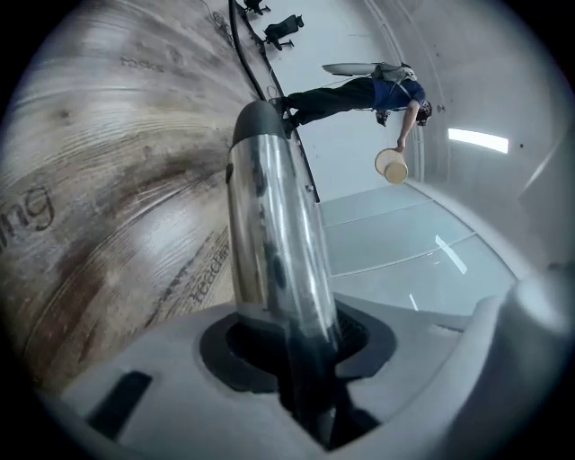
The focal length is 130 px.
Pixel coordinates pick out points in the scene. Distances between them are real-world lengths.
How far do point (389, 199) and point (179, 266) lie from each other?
3.252m

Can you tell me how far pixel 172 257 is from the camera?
14.1cm

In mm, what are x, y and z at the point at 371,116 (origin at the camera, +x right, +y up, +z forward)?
(1715, 2493, 2195)

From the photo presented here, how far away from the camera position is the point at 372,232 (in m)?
1.997

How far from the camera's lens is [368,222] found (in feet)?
7.225

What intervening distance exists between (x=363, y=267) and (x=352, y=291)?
367mm

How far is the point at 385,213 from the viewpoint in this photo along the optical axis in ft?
7.201

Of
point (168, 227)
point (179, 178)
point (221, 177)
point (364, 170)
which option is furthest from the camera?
point (364, 170)

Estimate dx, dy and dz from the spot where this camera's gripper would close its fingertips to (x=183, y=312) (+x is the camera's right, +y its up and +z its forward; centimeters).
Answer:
(-14.9, -5.3, 2.4)

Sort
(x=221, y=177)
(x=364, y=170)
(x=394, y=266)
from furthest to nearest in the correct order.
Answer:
(x=364, y=170)
(x=394, y=266)
(x=221, y=177)

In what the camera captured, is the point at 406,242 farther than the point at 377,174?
No

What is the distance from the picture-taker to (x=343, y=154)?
2.771 m

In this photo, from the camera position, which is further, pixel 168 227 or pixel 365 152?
pixel 365 152

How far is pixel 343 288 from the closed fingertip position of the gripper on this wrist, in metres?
1.616

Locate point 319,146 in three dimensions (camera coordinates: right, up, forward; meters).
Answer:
(0.600, 1.880, 2.743)

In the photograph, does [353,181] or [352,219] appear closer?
[352,219]

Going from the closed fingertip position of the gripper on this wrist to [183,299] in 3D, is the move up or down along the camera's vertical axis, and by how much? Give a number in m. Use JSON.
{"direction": "down", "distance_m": 0.037}

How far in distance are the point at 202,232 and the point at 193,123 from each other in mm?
224

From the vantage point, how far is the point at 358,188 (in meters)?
3.175

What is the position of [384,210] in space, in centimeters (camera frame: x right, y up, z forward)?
(173.8, 37.9, 227.1)

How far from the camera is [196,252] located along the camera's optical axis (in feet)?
0.589

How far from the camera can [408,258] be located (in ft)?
4.544

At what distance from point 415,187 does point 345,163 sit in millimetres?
1752

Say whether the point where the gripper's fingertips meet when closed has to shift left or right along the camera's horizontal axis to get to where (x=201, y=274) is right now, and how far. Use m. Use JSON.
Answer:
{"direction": "left", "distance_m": 0.145}

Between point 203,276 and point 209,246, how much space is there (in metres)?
0.050

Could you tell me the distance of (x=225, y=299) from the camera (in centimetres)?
20.9

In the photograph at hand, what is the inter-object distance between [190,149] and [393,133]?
3899 mm
